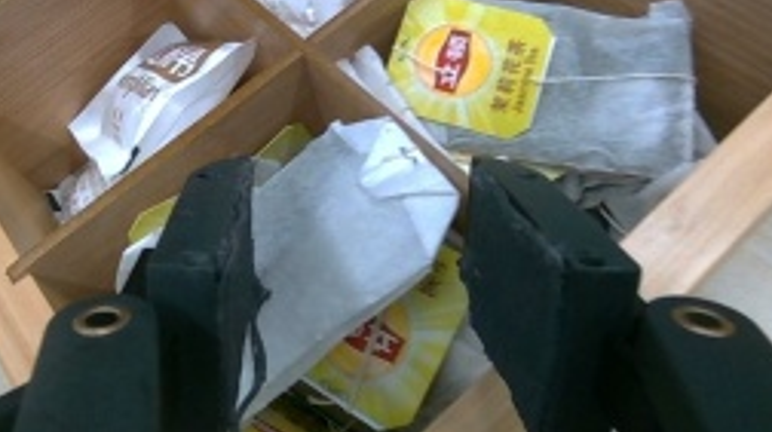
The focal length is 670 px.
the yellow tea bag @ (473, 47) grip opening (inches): 1.2
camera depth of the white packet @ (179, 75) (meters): 0.159
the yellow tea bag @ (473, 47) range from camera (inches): 5.6
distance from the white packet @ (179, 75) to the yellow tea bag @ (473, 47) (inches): 2.7
